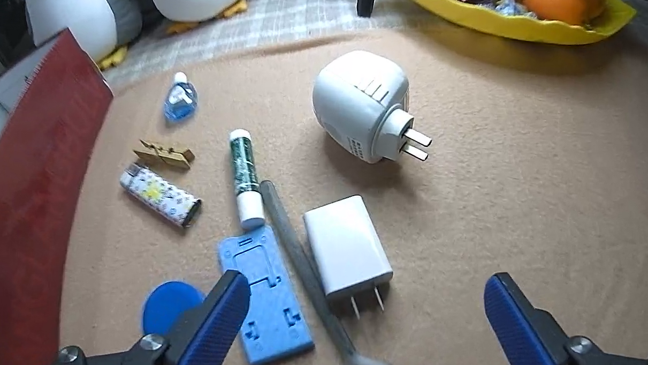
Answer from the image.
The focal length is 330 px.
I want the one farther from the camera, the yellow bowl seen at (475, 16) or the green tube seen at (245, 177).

the yellow bowl

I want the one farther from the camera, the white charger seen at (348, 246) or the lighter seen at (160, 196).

the lighter

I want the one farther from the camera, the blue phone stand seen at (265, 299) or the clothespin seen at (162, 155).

the clothespin

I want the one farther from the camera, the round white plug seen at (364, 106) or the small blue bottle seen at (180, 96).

the small blue bottle

